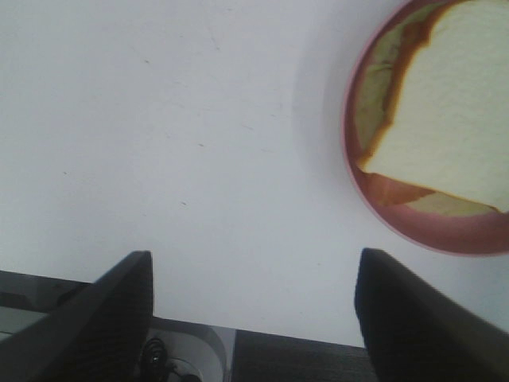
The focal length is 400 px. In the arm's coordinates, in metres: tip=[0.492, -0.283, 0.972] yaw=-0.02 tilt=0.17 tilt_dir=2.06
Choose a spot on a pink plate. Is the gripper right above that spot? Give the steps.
Pink plate: at (481, 235)
Going straight down, the gripper lands at: (270, 157)
Error right in the image ≈ 0.168 m
Error up in the image ≈ -0.055 m
Image right, in the arm's axes = (cos(yaw), sin(yaw)) = (cos(-0.02), sin(-0.02)) = (1.000, -0.020)
Image up, in the arm's axes = (-sin(yaw), cos(yaw)) = (0.020, 1.000)
Move = error right × image right + error up × image up = 0.168 × (1.000, -0.020) + (-0.055) × (0.020, 1.000) = (0.167, -0.058) m
Goal = tip + move = (0.492, -0.283) + (0.167, -0.058) = (0.659, -0.341) m
Length of the move = √(0.167² + (-0.058)²) = 0.177 m
Lined up (within 0.02 m)? 0.177 ≥ 0.02, so no
